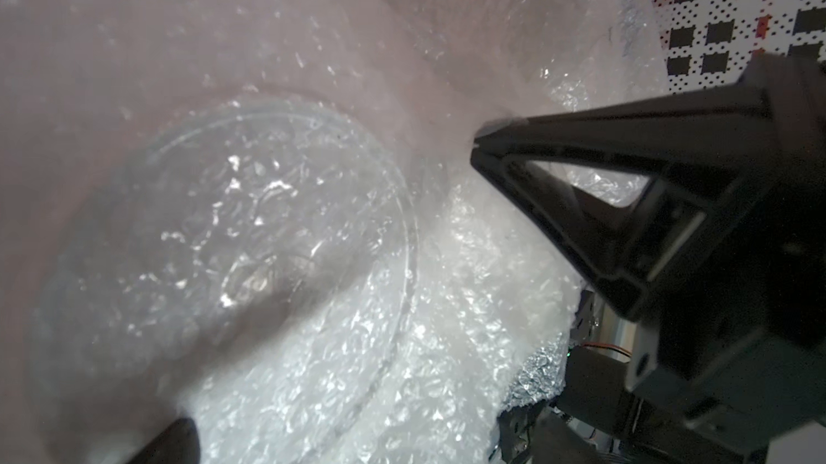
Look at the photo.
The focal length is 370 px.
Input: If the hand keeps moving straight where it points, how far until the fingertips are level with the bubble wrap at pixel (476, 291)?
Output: roughly 0.087 m
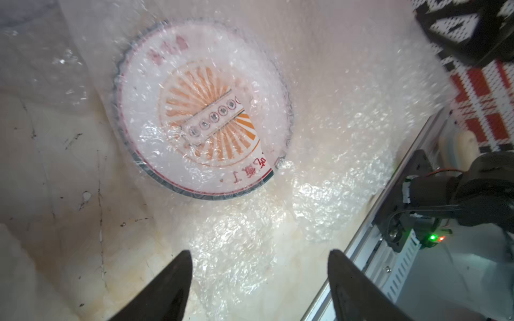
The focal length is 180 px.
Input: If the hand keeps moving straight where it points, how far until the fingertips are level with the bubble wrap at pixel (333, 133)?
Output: roughly 0.194 m
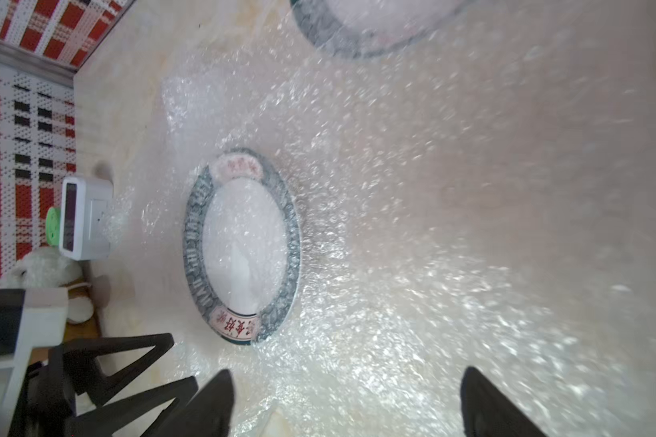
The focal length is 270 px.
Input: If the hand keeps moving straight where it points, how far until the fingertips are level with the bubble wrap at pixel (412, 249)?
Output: roughly 0.117 m
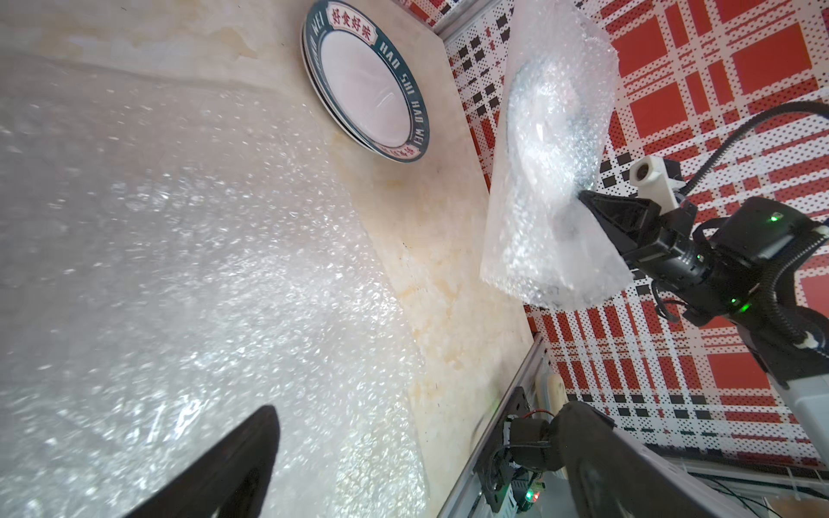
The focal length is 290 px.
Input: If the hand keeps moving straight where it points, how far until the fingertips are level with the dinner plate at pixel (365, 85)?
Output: roughly 0.401 m
